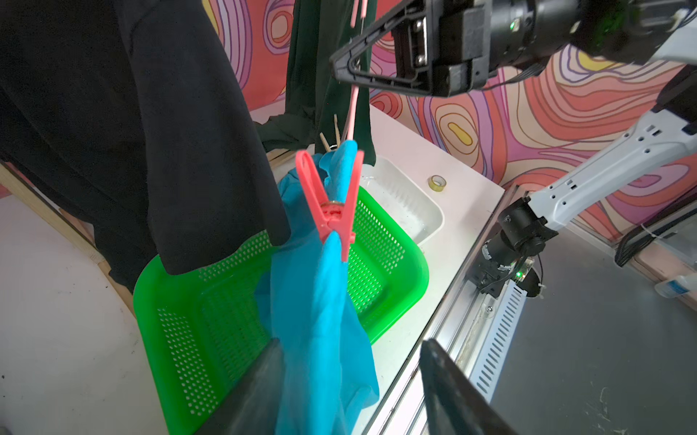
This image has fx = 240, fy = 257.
point (252, 383) vs point (148, 44) closest:
point (252, 383)
point (559, 386) / point (430, 411) distance:
50.9 centimeters
point (582, 348) camera distance:
45.9 centimeters
measured depth of point (430, 411):
8.4 centimeters
point (239, 144) camera depth:
19.3 centimeters
camera range to point (154, 422):
30.6 centimeters
